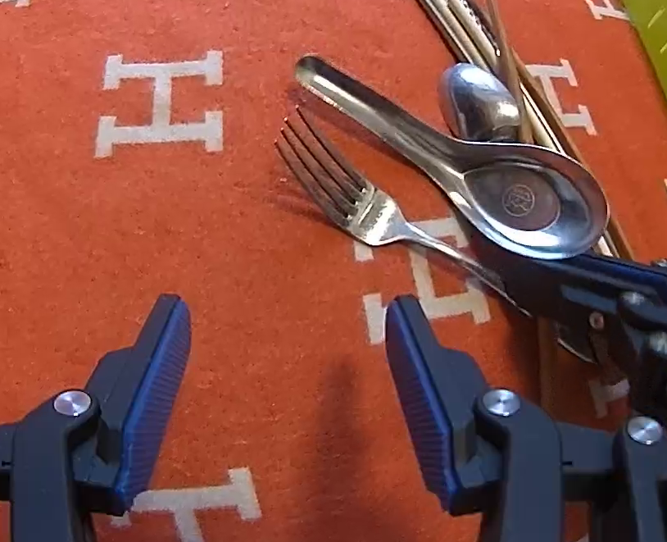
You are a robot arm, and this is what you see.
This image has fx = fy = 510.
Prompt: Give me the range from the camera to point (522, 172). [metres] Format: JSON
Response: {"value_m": 0.173}

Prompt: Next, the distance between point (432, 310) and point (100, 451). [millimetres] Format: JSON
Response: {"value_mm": 120}

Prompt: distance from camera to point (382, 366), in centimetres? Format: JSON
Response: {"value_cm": 16.1}

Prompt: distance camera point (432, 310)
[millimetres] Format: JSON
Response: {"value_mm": 170}

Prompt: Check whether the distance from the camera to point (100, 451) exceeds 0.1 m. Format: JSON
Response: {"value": false}

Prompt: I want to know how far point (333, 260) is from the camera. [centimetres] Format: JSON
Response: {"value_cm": 16.7}

